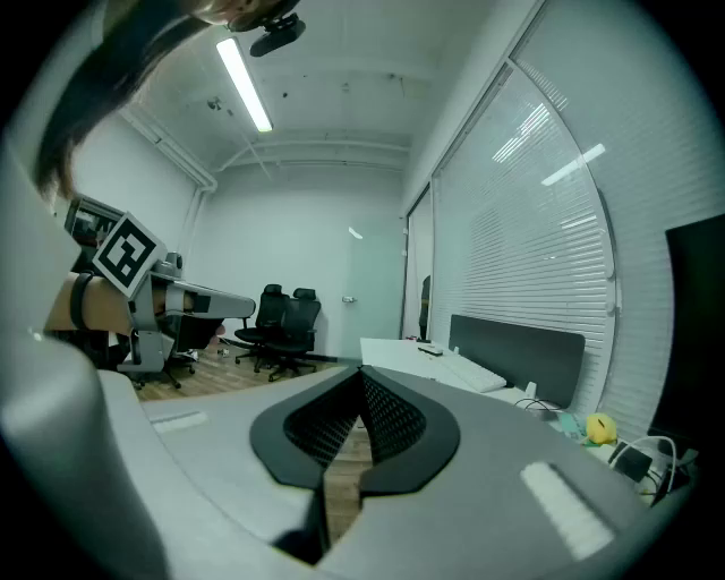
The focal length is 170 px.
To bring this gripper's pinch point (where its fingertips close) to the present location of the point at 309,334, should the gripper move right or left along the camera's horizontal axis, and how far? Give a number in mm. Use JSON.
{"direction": "left", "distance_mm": 631}

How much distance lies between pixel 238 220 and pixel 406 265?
9.651 ft

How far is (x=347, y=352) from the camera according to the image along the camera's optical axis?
2.36 meters

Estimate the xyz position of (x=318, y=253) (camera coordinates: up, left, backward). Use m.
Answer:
(0.459, 0.663, -2.462)

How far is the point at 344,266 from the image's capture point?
2.44 meters

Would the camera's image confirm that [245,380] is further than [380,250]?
No

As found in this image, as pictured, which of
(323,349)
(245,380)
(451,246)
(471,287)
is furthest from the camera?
(323,349)

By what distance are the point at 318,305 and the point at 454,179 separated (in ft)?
6.91

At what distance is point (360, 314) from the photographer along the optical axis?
7.825 feet

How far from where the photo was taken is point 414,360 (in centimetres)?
84.7

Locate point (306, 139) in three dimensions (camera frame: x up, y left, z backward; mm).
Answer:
(2379, 942, -2240)

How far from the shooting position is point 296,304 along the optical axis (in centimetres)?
229.5

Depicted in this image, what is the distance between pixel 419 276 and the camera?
2092 millimetres

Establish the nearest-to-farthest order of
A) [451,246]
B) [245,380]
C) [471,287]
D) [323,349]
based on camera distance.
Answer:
1. [471,287]
2. [451,246]
3. [245,380]
4. [323,349]

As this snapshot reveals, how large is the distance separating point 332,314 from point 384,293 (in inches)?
31.46

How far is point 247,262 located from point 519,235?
3.18 metres

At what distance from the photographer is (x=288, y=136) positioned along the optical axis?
218.6cm

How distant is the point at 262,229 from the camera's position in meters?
2.49

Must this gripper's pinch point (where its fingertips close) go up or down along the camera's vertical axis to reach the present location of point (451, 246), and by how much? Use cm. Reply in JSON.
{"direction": "up", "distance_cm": 33.3}

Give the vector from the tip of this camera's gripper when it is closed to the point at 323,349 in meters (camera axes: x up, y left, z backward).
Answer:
(-0.907, 0.582, -2.269)

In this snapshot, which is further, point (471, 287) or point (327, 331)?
point (327, 331)

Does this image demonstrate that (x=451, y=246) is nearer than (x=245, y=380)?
Yes

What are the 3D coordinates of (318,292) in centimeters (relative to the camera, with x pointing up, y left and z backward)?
(-12.7, 64.8, -242.4)

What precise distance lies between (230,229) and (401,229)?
292.4cm

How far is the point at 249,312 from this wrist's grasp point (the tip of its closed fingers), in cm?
13.0

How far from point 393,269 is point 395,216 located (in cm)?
81.6

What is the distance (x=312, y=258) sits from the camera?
2.46 m
